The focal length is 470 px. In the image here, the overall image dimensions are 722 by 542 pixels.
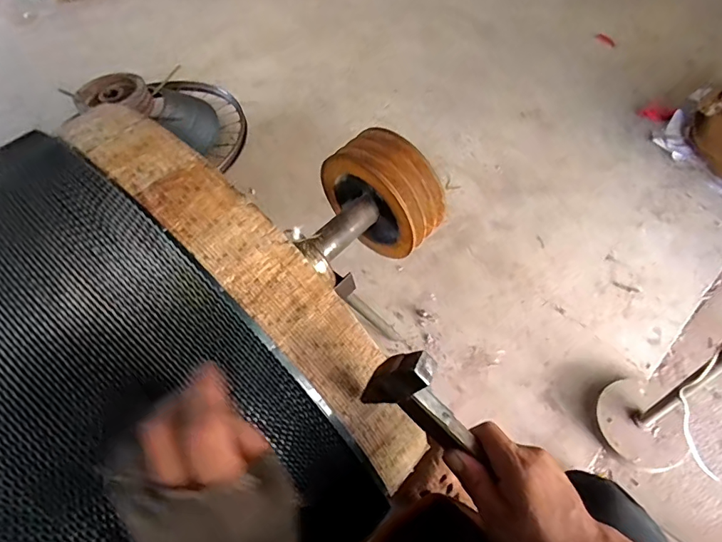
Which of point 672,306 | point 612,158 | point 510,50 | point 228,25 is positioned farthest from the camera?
point 228,25

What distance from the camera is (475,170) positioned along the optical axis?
135.9 cm

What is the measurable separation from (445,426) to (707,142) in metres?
1.31

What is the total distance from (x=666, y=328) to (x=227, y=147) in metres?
1.30

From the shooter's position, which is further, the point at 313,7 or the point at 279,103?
the point at 313,7

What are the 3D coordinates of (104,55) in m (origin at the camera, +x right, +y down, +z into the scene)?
(-1.066, -0.898, 2.025)

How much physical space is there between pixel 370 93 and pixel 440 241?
29.44 inches

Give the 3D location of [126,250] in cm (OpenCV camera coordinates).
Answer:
(-17.0, -1.5, 35.2)

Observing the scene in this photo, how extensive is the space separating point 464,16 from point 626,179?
1028 mm

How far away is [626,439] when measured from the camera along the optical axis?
33.27 inches

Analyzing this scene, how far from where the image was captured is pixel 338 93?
1680mm

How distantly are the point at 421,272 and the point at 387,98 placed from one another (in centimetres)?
79.2

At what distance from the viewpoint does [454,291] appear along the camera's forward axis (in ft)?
3.63

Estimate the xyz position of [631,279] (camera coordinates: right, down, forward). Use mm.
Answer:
(639, 21, 1064)

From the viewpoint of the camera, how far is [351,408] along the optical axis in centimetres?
40.5

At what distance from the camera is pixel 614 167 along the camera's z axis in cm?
126.3

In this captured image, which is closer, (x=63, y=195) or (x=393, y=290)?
(x=63, y=195)

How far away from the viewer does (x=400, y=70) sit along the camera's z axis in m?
1.70

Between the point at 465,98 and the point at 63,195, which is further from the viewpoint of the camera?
the point at 465,98

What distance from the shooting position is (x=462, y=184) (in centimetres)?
126.6

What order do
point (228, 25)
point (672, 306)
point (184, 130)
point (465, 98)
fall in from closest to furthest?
point (672, 306) < point (184, 130) < point (465, 98) < point (228, 25)

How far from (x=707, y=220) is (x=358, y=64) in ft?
4.15

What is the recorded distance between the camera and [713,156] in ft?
3.99
